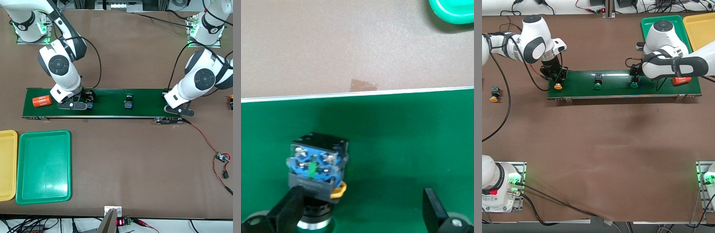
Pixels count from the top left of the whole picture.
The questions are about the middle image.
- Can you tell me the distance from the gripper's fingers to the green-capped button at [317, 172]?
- approximately 0.043 meters
